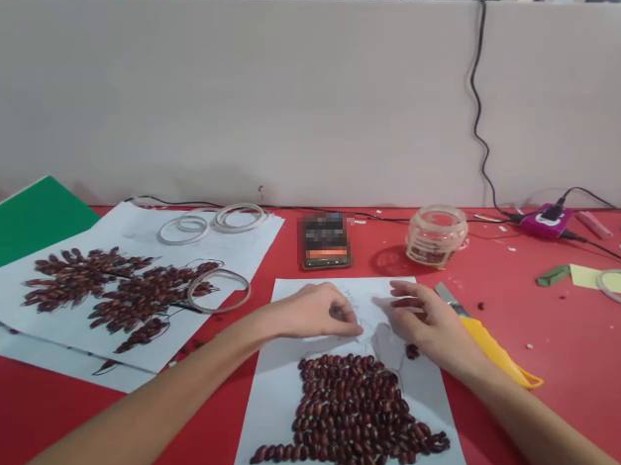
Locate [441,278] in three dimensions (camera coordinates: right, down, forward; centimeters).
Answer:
(20.1, 9.4, 45.1)

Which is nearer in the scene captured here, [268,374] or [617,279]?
[268,374]

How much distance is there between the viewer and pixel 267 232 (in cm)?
58.7

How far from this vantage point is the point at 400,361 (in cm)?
35.7

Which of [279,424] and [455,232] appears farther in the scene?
[455,232]

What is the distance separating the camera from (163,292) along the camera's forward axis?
1.585 feet

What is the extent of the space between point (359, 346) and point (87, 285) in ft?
1.354

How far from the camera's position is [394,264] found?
0.486 meters

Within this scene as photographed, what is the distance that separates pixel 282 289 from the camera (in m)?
0.469

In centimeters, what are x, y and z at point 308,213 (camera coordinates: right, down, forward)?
(-0.1, -4.9, 61.6)

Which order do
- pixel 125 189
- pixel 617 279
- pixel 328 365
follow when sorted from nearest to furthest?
1. pixel 328 365
2. pixel 617 279
3. pixel 125 189

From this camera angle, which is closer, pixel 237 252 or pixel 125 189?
pixel 237 252

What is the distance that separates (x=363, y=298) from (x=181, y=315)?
24.6cm

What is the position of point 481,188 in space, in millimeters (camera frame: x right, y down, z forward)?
(326, -112, 549)

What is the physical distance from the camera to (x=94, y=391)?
394mm

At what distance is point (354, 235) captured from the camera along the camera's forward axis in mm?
545

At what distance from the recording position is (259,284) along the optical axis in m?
0.483

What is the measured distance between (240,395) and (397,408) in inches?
6.59

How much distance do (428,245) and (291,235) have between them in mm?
249

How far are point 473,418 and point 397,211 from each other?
43.7cm

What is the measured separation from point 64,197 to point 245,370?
0.462 m

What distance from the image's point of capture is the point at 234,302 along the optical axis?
45.8 centimetres

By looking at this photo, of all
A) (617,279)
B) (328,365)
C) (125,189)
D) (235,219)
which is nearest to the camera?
(328,365)
